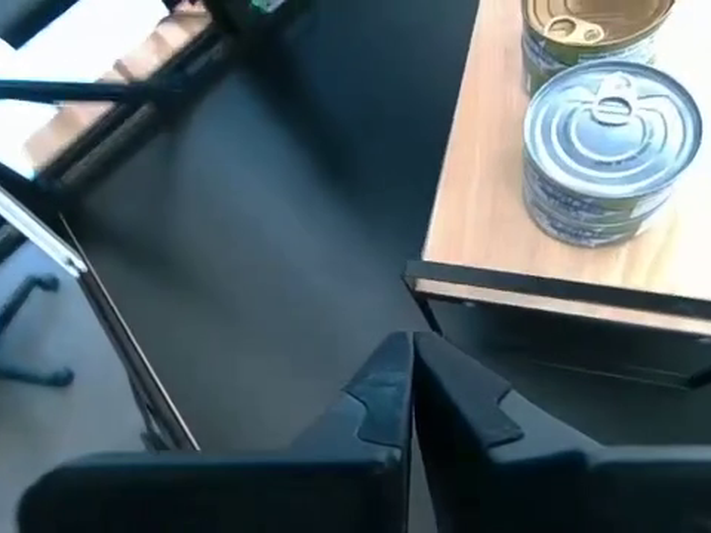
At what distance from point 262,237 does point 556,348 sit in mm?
322

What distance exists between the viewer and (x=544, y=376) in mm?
405

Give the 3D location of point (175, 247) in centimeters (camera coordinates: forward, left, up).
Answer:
(57.2, 21.1, 2.2)

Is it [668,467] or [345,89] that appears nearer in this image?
[668,467]

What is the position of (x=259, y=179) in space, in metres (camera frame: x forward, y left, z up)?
(0.573, 0.112, 0.102)

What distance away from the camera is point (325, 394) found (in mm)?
453

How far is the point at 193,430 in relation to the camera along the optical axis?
478 mm

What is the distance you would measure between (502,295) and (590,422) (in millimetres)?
196

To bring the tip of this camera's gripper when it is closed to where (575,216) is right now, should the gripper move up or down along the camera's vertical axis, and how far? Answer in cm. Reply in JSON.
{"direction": "up", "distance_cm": 4.6}

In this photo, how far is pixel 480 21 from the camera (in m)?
0.383

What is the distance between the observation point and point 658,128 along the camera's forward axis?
0.243 meters

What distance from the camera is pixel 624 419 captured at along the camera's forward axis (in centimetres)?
37.6

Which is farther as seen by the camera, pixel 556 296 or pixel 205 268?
pixel 205 268

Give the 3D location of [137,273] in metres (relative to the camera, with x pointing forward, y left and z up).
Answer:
(0.574, 0.257, -0.008)

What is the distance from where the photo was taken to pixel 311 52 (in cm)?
62.8

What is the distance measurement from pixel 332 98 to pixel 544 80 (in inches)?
13.01

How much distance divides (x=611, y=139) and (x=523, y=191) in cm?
6.4

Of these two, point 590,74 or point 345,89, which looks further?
point 345,89

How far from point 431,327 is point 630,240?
0.667ft

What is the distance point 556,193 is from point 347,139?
343mm

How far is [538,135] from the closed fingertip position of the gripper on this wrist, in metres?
0.193

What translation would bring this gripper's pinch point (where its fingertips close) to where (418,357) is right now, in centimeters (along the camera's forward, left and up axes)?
(-2.0, 0.2, 0.2)

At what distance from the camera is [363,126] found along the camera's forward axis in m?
0.559

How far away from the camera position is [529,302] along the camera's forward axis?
0.844 feet

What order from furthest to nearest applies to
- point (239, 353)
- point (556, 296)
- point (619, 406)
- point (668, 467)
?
point (239, 353)
point (619, 406)
point (556, 296)
point (668, 467)

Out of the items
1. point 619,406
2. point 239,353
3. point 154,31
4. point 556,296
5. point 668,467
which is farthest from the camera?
point 154,31

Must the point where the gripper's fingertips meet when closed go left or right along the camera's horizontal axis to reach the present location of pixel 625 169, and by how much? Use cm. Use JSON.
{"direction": "right", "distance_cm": 12.3}
